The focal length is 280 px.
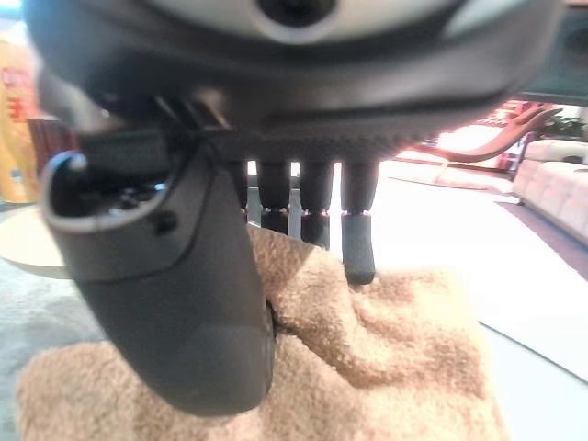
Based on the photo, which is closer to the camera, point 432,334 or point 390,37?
point 390,37

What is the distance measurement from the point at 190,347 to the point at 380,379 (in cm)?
6.6

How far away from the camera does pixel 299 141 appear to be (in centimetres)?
6.7

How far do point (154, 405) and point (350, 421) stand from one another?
64 mm

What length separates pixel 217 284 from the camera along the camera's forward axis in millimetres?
65

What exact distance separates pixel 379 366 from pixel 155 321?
74 millimetres

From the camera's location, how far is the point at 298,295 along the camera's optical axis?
0.092m

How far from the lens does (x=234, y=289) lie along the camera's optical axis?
0.069m

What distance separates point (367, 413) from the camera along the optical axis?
90 millimetres

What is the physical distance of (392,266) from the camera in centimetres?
11.6

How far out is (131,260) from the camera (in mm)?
53

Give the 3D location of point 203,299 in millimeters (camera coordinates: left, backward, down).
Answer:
(20, -64, 16)

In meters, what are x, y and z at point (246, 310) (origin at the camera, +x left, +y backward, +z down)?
(0.012, -0.073, 0.022)

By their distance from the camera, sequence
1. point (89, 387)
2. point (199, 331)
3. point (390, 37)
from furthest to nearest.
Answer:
point (89, 387) > point (199, 331) > point (390, 37)

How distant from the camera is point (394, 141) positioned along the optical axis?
70 millimetres

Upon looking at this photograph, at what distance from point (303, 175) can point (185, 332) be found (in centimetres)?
7.0

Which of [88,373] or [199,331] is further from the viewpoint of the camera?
[88,373]

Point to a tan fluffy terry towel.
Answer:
(386, 368)
